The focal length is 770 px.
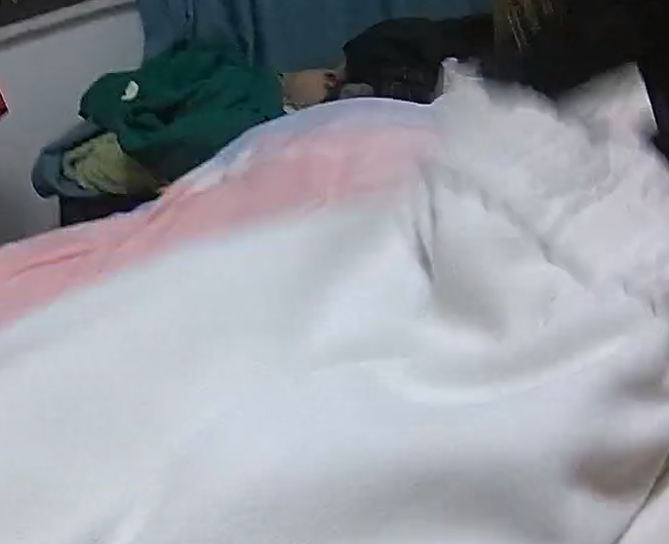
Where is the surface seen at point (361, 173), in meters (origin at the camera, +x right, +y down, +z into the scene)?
(0.023, -0.080, 0.630)

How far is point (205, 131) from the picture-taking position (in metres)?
1.50

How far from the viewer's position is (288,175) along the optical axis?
640 millimetres

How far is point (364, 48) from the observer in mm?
1792

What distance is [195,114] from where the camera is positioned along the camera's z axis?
60.61 inches

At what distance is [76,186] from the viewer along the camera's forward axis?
1.69 meters

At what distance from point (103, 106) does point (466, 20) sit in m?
1.17

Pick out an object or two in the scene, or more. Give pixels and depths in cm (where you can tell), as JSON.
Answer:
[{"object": "bedspread", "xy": [29, 279], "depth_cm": 54.0}, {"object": "white trousers", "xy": [234, 443]}]

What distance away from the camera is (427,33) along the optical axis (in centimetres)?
177.3

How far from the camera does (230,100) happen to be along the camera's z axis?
5.188 ft

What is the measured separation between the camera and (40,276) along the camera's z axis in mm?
543

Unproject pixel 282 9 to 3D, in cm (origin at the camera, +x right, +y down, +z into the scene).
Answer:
(-11.9, -72.7, 205.2)
